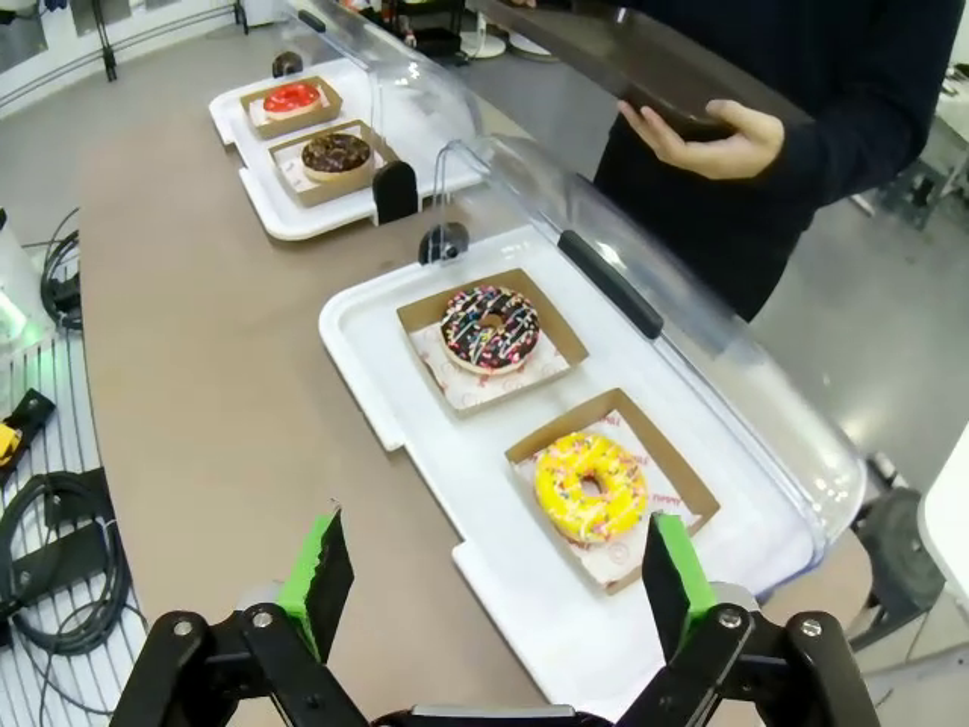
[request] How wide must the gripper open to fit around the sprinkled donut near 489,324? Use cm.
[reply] Probably around 9.2 cm.
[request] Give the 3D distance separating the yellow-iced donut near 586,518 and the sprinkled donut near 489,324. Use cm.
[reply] I get 20.6 cm.
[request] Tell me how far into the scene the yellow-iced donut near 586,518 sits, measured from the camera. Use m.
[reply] It's about 0.407 m away.
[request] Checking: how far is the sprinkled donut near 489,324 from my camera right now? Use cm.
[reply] I'd say 51.7 cm.
